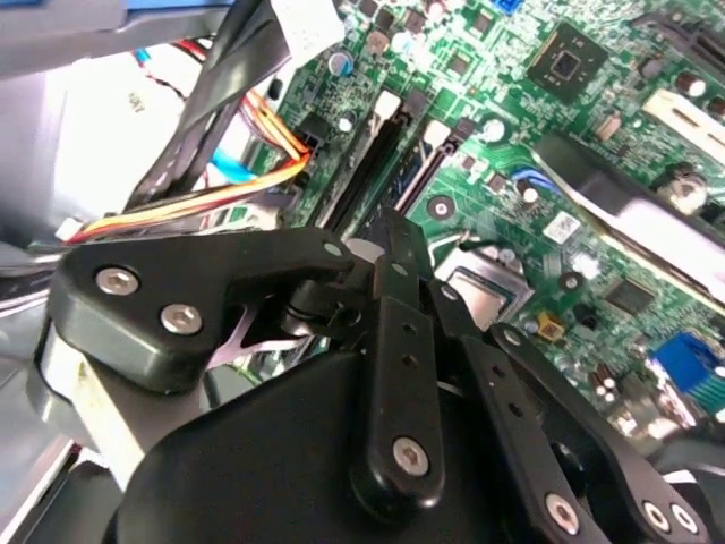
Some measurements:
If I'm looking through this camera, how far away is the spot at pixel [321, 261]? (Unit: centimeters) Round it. Roughly 11 centimeters.
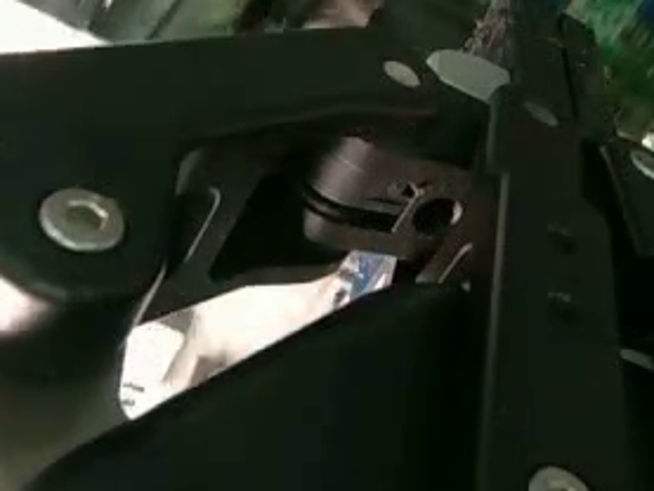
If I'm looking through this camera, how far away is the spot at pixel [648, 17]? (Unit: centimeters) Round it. Roughly 35 centimeters.
